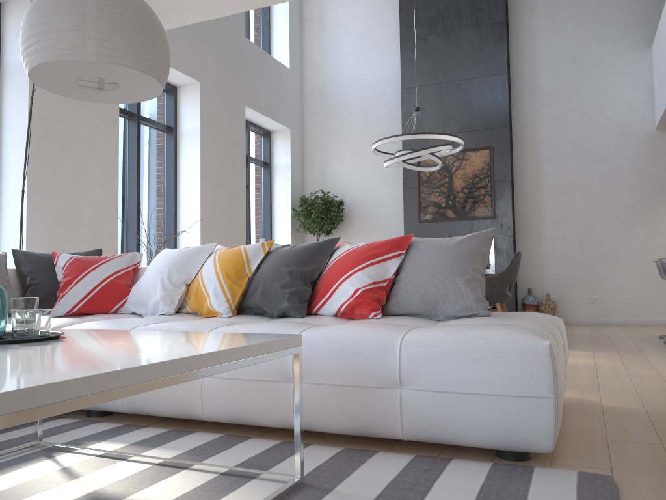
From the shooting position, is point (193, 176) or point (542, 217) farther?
point (542, 217)

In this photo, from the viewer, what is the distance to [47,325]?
1695 mm

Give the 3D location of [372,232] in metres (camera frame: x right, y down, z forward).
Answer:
(0.60, -0.26, 8.81)

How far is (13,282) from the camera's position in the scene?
11.4 feet

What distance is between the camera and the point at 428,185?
816 cm

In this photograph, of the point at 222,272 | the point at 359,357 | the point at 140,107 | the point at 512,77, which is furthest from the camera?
the point at 512,77

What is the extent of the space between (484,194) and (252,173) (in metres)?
3.44

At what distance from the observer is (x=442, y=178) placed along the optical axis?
8083 mm

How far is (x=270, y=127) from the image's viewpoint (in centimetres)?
883

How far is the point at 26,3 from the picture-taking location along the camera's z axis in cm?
475

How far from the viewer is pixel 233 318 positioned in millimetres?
2841

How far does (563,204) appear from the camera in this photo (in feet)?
25.4

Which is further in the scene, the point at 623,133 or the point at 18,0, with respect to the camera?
the point at 623,133

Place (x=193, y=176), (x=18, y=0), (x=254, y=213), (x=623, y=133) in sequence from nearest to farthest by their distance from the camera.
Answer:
(x=18, y=0), (x=193, y=176), (x=623, y=133), (x=254, y=213)

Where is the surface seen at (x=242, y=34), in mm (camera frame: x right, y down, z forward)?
(-1213, -2894, 7765)

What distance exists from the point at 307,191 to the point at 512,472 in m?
7.76

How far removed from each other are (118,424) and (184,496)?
3.29ft

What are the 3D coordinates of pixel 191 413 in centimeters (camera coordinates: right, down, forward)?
(-57, 66, 233)

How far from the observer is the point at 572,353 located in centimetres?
468

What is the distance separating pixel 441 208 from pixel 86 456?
6.65 meters

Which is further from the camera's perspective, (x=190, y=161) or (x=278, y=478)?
(x=190, y=161)

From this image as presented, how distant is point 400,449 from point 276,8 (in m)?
8.50

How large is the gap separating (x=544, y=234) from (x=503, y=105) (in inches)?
72.1
